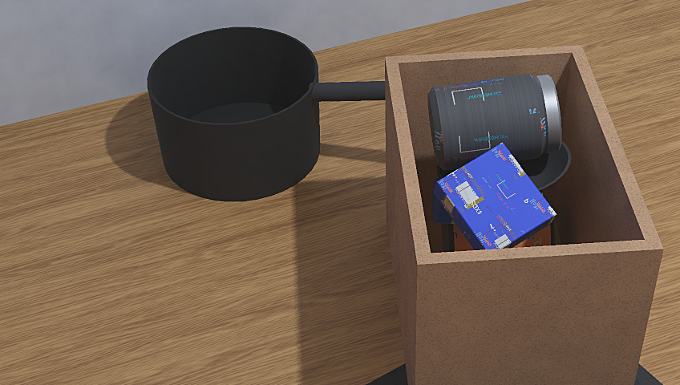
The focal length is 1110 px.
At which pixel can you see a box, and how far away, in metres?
[494, 201], 0.991 metres

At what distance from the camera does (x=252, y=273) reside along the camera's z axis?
120.1cm

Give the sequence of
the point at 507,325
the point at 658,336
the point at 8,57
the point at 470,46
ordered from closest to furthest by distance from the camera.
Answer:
the point at 507,325 < the point at 658,336 < the point at 8,57 < the point at 470,46

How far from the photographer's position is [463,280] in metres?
0.905

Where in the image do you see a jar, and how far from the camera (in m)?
(494, 119), 1.032 m

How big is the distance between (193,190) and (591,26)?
62.6 cm

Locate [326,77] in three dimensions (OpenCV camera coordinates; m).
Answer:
(-0.018, -0.154, 1.478)

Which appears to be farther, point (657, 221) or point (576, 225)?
point (657, 221)

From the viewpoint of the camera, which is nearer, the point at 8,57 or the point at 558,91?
the point at 558,91

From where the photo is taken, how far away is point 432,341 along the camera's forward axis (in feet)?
3.123

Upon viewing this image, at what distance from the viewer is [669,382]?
1.070m

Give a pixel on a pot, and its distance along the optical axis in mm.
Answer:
[237, 93], 1424 mm

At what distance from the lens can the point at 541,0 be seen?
1.608 m

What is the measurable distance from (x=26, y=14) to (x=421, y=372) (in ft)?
2.257

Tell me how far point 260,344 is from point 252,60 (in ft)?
1.374

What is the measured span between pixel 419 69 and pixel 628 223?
28.0 cm

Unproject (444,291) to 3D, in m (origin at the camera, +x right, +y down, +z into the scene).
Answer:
(0.086, 0.082, 0.913)

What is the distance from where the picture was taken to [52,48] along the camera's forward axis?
4.522 ft

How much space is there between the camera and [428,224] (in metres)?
1.247

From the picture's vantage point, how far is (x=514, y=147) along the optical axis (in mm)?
1043
